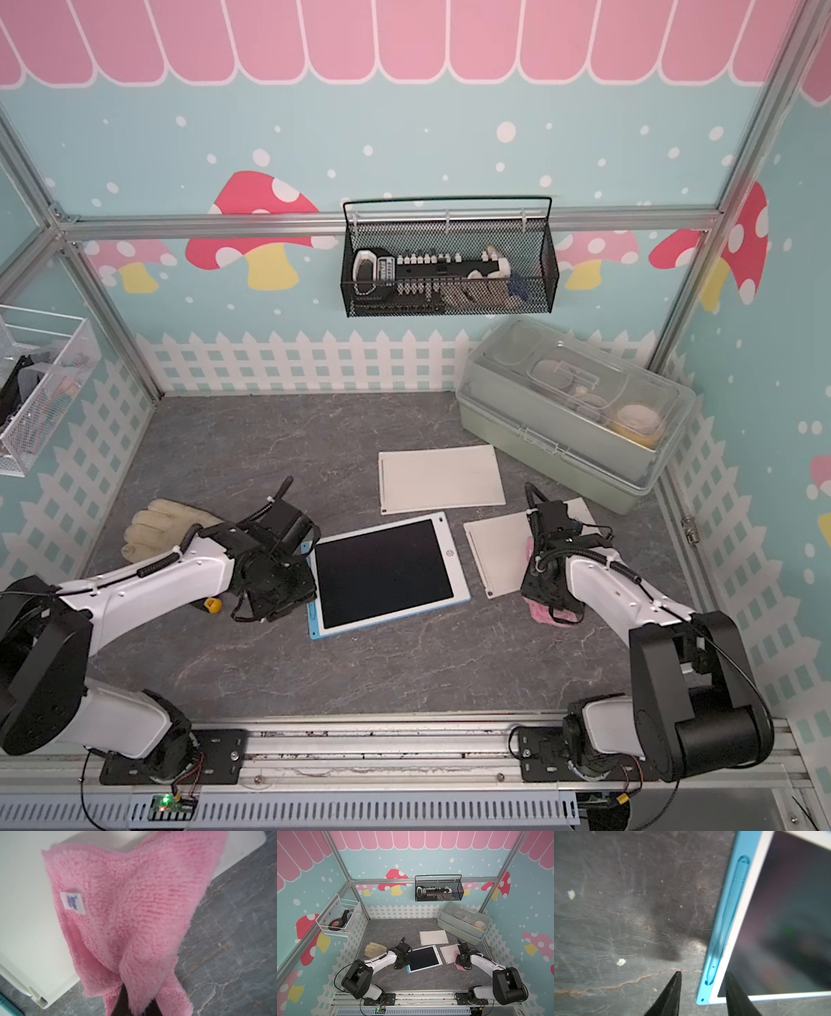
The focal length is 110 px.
If you want to line up with the blue stylus at (728,917), is it a left or a right move? Answer in JSON.
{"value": "right"}

Sideways adjustment for the tablet at (796,907)? Give it in inches. Answer in JSON. Use signs: + is right.
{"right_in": 3.5}

Would moving the gripper 0.5 inches in its pointing direction leave it still before the blue stylus at (728,917)? Answer in JSON.
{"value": true}

Along the approach axis, how far is the tablet at (796,907) ahead of the jaws? Give it in inches. Answer in JSON.
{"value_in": 1.3}

wrist camera vertical offset from the tool axis to the blue stylus at (728,917)
Give it in inches. Answer in JSON. Positive means up.
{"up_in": 1.8}

need the TCP aimed at the tablet at (796,907), camera frame up or down? Answer in JSON.
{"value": "up"}

